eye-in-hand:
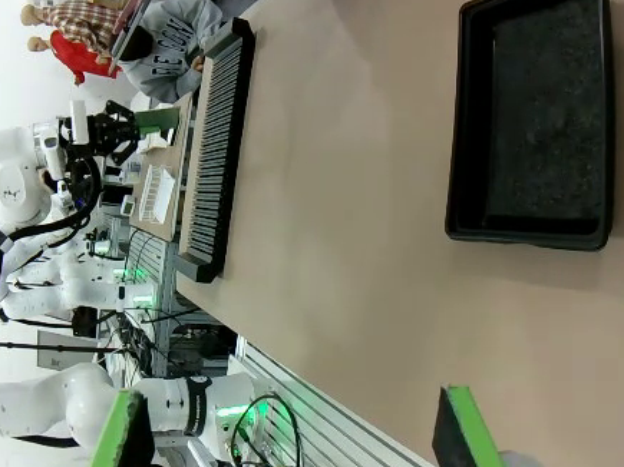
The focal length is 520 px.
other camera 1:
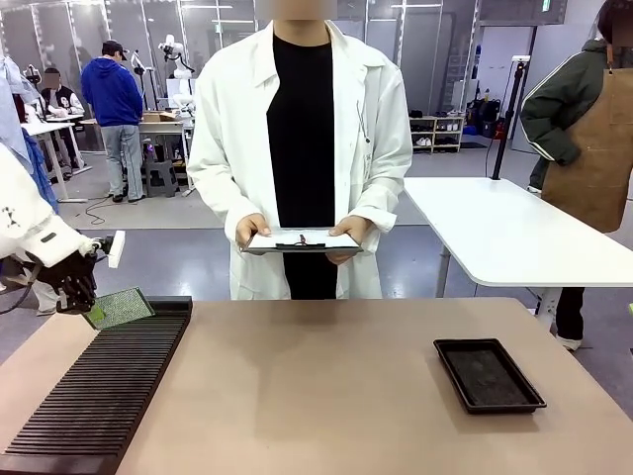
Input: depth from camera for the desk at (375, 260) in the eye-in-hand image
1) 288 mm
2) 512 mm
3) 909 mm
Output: 2
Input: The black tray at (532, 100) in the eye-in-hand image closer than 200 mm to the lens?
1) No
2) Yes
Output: 1
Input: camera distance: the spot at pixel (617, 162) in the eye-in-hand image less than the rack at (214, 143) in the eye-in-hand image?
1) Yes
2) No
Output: 1
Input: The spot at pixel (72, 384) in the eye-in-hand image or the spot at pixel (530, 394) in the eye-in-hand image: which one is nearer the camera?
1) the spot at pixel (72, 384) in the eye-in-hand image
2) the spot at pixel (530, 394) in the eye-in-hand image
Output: 2
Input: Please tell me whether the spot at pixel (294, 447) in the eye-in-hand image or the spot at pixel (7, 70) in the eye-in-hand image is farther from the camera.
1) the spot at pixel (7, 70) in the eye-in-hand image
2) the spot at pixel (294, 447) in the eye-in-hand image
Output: 1
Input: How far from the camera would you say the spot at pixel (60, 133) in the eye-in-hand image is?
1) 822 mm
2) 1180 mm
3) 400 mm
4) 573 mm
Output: 1
